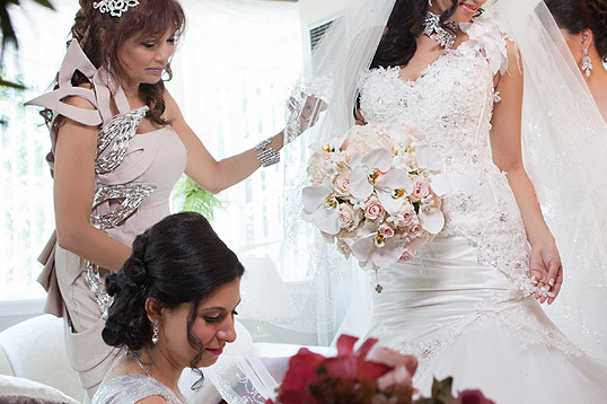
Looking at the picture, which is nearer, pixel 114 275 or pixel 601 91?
pixel 114 275

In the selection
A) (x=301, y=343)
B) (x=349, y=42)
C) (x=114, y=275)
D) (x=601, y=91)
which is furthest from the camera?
(x=301, y=343)

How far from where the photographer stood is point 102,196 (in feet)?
8.86

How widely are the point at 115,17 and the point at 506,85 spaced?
3.43 feet

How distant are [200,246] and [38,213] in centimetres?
651

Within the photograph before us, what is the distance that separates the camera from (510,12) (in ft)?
9.78

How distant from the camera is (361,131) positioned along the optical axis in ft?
8.11

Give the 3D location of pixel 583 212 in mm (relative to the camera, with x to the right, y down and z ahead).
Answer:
(803, 32, 2863)

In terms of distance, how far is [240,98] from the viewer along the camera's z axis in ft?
29.1

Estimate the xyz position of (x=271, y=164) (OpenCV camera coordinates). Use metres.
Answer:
(-0.10, -0.12, 3.13)

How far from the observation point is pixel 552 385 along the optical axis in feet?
7.42

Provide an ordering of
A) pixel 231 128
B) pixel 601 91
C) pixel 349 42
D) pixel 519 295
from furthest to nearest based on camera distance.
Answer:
pixel 231 128 > pixel 601 91 > pixel 349 42 > pixel 519 295

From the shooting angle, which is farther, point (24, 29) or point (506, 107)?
point (24, 29)

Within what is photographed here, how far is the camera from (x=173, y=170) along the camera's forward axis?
2805mm

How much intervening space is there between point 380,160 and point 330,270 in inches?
28.4

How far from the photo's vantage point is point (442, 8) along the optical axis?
9.17ft

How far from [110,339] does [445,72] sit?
45.4 inches

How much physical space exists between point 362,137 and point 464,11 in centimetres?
56

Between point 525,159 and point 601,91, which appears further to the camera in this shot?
point 601,91

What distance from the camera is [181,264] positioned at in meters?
1.97

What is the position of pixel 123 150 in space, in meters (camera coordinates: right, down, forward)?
(-0.46, -0.13, 2.67)

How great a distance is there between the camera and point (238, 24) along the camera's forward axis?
8.75m

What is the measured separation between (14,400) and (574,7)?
11.0ft
